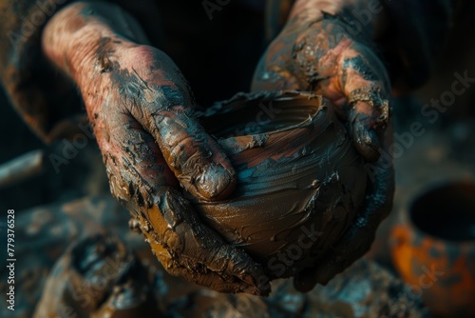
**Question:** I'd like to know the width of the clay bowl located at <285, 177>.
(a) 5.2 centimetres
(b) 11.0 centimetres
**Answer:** (b) 11.0 centimetres

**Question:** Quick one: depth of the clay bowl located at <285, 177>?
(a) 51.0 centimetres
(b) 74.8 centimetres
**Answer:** (a) 51.0 centimetres

